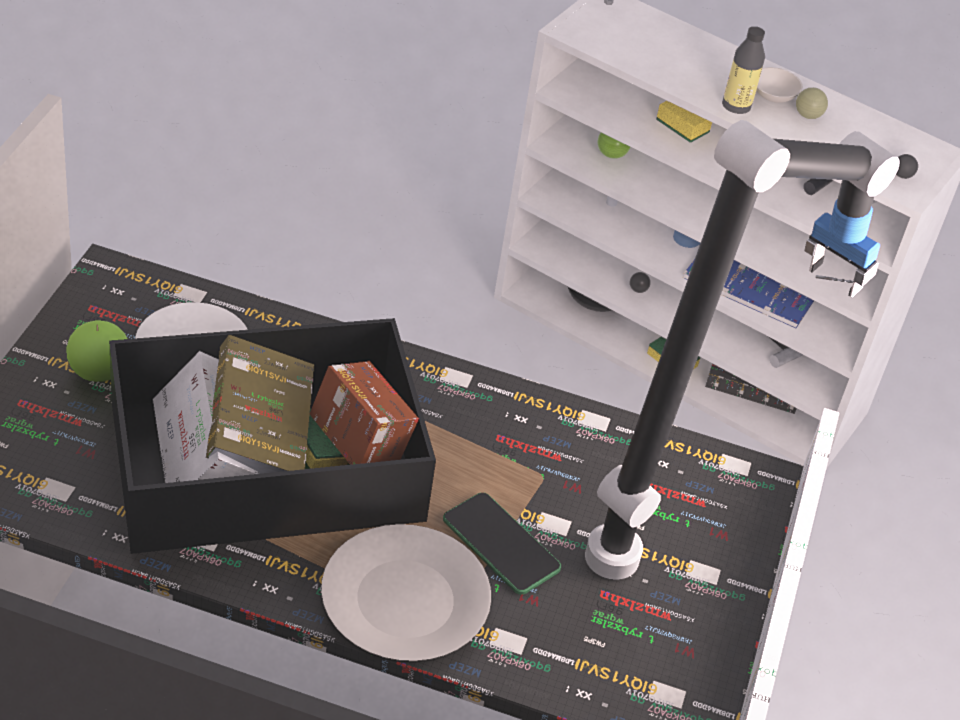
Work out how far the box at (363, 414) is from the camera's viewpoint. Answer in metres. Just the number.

2.19

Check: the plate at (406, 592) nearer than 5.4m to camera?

Yes

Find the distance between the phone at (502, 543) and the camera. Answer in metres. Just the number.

2.25

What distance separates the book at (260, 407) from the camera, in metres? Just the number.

2.21

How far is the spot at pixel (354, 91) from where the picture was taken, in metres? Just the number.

4.16

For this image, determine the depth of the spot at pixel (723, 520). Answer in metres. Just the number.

2.33

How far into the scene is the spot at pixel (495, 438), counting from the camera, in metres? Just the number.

2.39

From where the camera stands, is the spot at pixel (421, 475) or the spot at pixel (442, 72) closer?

spot at pixel (421, 475)

